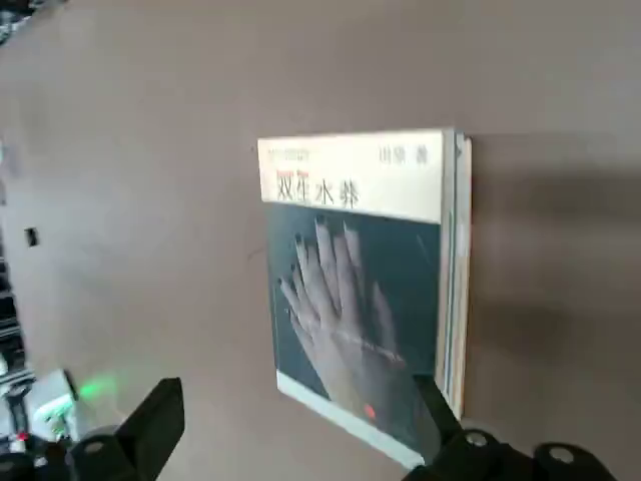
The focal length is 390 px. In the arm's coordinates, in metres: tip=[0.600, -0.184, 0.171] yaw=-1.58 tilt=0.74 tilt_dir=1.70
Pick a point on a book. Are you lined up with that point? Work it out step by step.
Book: pixel (368, 209)
Spot straight below the gripper: (427, 305)
Gap right in the image ~ -0.046 m
Gap up in the image ~ 0.055 m
Image right, in the arm's axes = (cos(yaw), sin(yaw)) = (cos(-1.58), sin(-1.58)) = (-0.009, -1.000)
Image up, in the arm's axes = (-sin(yaw), cos(yaw)) = (1.000, -0.009)
Move = gap right * image right + gap up * image up = -0.046 * (-0.009, -1.000) + 0.055 * (1.000, -0.009) = (0.055, 0.046) m
New position = tip + move = (0.600, -0.184) + (0.055, 0.046) = (0.655, -0.138) m
Length of the move = sqrt(0.055**2 + 0.046**2) = 0.072 m
Lined up (within 0.02 m)? 0.072 >= 0.02, so no
